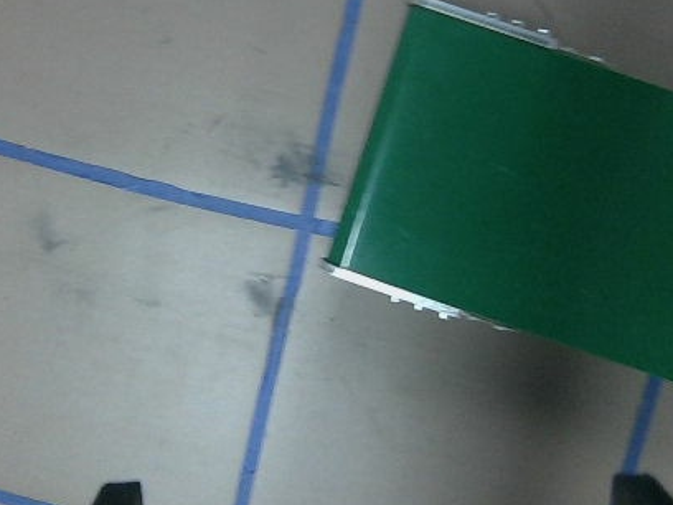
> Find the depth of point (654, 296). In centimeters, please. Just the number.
43.4
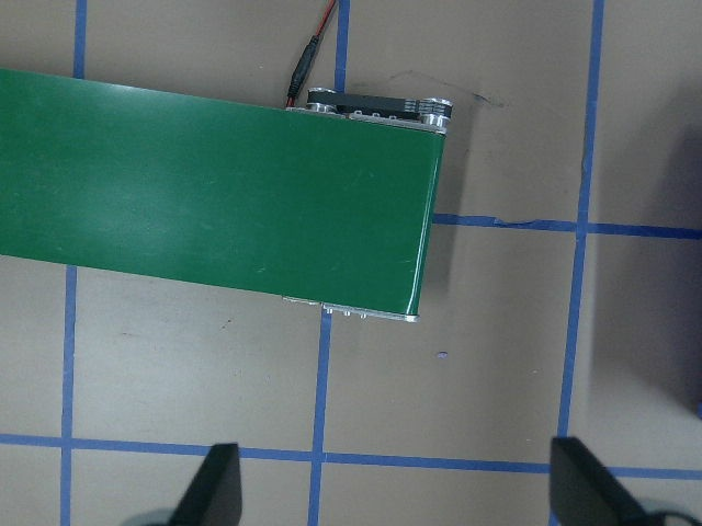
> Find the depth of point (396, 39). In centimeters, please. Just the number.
48.0
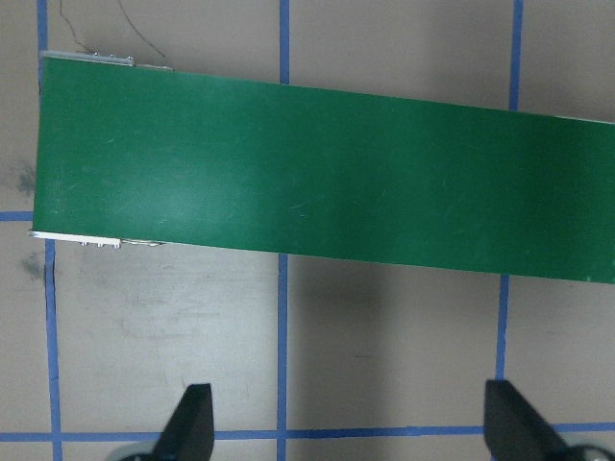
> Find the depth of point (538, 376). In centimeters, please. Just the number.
50.1
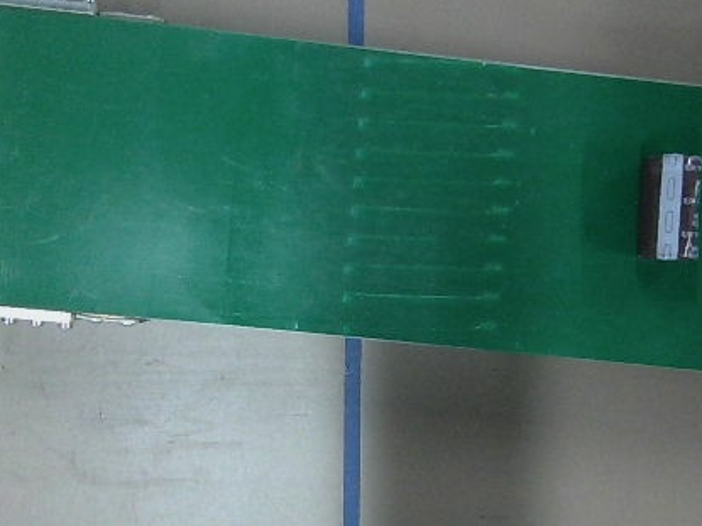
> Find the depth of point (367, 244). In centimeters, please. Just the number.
40.7
